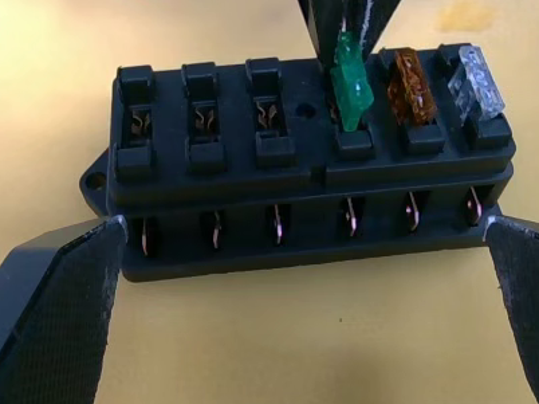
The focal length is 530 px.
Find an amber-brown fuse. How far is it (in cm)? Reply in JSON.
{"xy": [409, 93], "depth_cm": 13.0}
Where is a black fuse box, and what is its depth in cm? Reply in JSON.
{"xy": [233, 172], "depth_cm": 12.6}
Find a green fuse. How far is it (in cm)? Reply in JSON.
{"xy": [353, 91], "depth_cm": 12.1}
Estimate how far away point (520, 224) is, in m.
0.092
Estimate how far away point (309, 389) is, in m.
0.125
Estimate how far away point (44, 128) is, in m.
0.167
